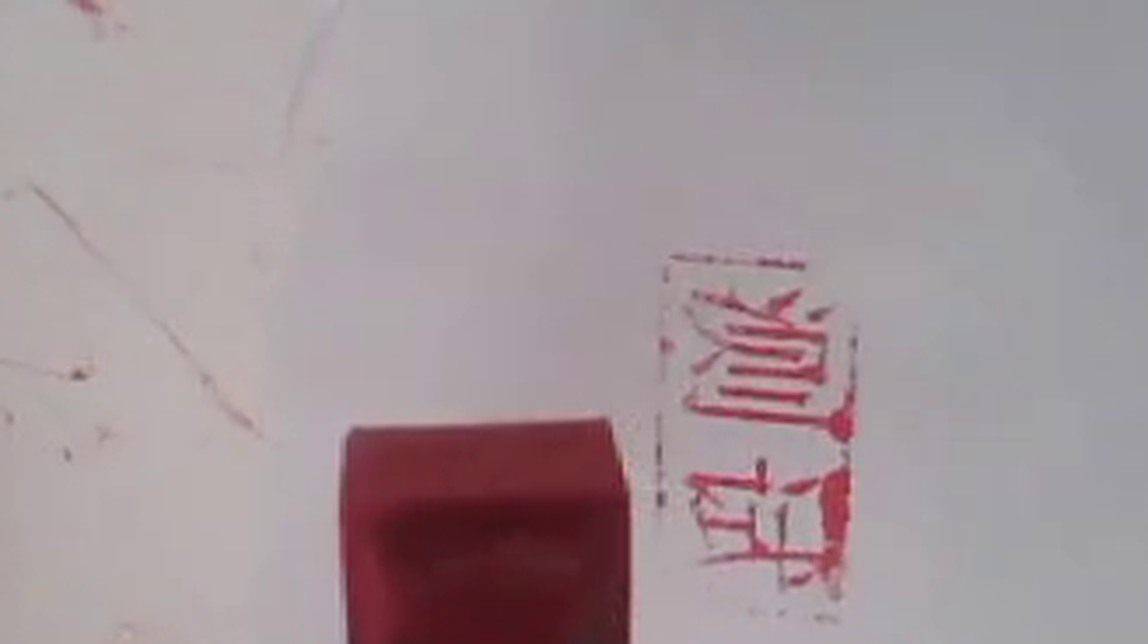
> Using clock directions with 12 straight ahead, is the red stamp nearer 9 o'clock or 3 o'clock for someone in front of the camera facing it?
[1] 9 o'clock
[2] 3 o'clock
1
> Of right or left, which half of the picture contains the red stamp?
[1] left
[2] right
2
